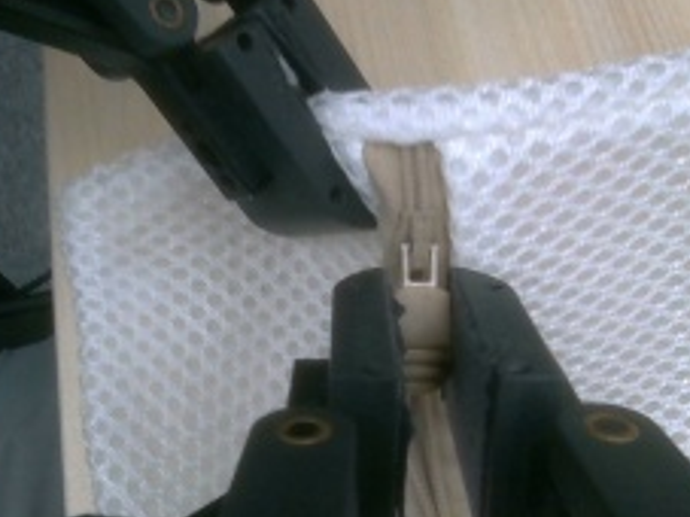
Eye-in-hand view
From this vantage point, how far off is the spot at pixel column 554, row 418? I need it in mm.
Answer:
68 mm
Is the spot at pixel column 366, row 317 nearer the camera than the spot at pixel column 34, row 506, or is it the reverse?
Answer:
the spot at pixel column 366, row 317
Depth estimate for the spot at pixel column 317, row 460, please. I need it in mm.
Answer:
61 mm
